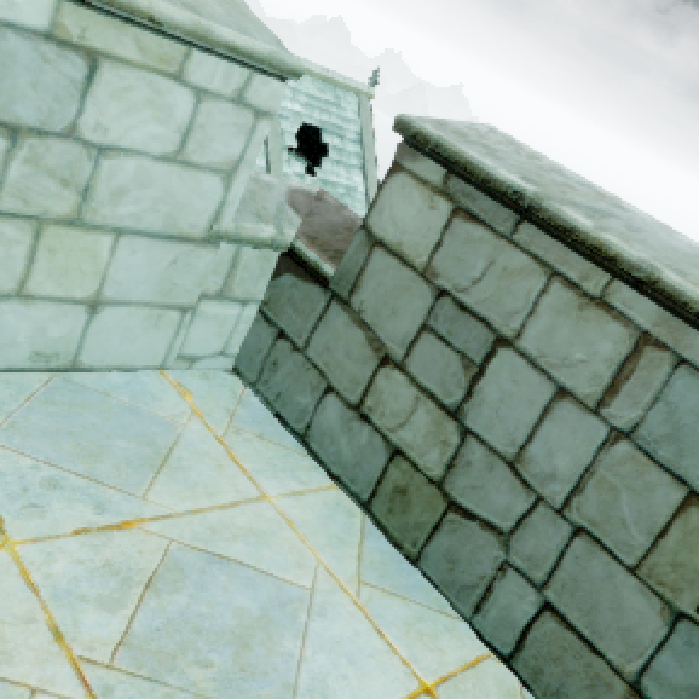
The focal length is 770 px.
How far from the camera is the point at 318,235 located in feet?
13.7

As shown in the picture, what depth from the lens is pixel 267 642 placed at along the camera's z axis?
9.06 ft

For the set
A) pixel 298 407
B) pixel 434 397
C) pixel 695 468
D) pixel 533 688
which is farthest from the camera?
pixel 298 407

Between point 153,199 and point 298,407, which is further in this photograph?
point 298,407

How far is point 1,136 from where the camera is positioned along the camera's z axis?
2944mm

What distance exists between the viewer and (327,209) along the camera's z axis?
4548mm

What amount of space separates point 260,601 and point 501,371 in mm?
1264

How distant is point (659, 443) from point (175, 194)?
2.28 metres

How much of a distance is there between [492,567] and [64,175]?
2.30 m

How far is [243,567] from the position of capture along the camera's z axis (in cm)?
304

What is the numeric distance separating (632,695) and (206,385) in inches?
96.6

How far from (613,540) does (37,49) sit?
2692mm

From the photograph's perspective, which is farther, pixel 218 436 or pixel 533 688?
pixel 218 436

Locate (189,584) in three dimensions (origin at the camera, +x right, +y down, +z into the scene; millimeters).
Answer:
(-535, 818, 2861)

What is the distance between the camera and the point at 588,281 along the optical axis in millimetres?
2843

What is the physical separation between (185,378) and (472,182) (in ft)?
5.89

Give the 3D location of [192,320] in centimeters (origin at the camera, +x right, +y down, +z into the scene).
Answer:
(-75, -15, 399)

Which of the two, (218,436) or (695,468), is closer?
(695,468)

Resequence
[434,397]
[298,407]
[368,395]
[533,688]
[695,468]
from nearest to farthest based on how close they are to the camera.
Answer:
[695,468], [533,688], [434,397], [368,395], [298,407]

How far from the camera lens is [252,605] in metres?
2.88

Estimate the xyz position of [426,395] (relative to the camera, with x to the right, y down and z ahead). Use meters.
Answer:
(0.36, 0.20, 3.40)

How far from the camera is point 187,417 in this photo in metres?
3.78

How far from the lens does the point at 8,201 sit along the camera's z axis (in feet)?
10.2
